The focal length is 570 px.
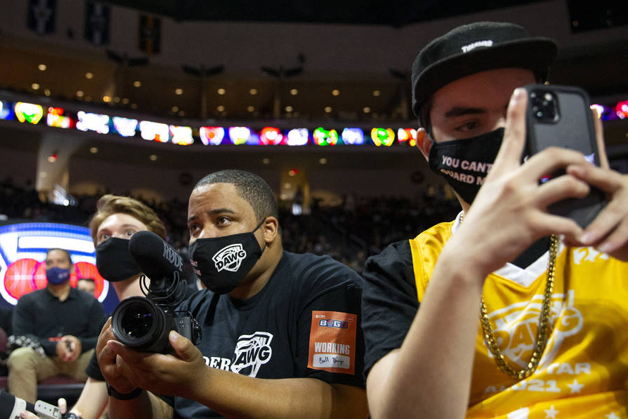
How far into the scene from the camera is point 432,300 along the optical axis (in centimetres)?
79

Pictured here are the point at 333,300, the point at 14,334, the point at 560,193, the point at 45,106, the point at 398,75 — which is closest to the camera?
the point at 560,193

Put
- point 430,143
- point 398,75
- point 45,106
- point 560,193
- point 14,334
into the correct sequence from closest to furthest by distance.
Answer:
point 560,193 → point 430,143 → point 14,334 → point 45,106 → point 398,75

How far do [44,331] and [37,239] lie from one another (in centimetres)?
527

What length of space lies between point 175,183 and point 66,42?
6555mm

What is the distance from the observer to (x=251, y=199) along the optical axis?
1721mm

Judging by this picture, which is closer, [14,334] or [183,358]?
[183,358]

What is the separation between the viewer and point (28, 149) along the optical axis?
20.4m

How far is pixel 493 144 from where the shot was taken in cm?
101

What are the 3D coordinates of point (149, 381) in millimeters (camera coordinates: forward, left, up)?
(1289, 379, -398)

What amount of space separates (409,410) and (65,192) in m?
21.7

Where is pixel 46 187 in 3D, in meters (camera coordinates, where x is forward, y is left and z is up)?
(20.91, 10.03, 0.84)

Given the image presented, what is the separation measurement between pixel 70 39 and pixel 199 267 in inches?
817

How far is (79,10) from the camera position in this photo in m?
20.1

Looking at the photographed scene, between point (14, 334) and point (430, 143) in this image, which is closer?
point (430, 143)

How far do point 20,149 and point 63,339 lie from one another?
19.0m

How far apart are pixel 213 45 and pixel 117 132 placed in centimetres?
546

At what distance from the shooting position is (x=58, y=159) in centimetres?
2087

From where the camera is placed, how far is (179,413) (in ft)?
5.17

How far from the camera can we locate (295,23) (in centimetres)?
2338

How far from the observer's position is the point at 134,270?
2330 mm

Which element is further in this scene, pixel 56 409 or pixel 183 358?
pixel 56 409

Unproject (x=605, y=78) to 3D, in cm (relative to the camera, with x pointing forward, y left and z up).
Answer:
(2241, -1085, 487)
